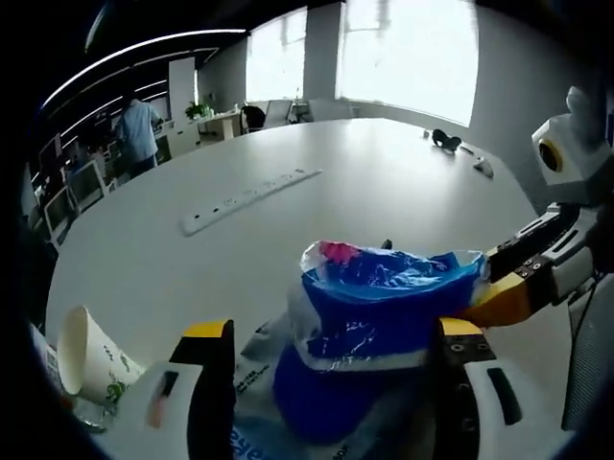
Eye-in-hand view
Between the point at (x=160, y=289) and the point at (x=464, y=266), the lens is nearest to the point at (x=464, y=266).
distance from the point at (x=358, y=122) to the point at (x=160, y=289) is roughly 133.0 centimeters
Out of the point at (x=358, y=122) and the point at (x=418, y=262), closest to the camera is the point at (x=418, y=262).
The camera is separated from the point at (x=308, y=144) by 61.0 centimeters.
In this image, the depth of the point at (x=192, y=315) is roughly 15.3 centimeters.
